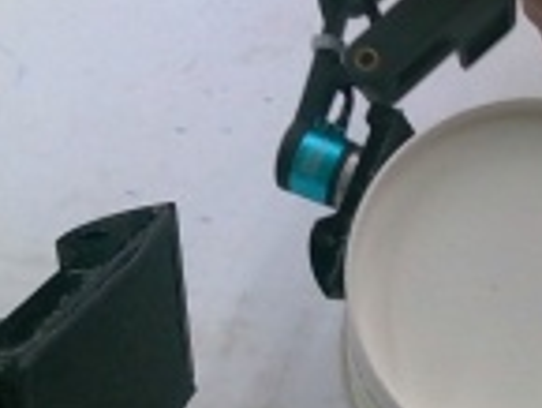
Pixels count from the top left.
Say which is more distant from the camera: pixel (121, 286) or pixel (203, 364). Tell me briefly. Pixel (203, 364), it's more distant.
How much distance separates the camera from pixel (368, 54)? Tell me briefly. 17 centimeters, roughly.
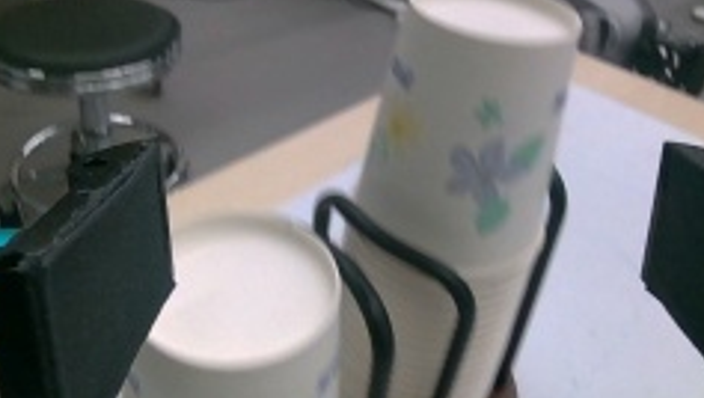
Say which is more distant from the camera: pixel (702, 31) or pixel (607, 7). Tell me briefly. Pixel (702, 31), it's more distant.
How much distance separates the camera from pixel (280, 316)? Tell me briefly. 16 centimeters, roughly.
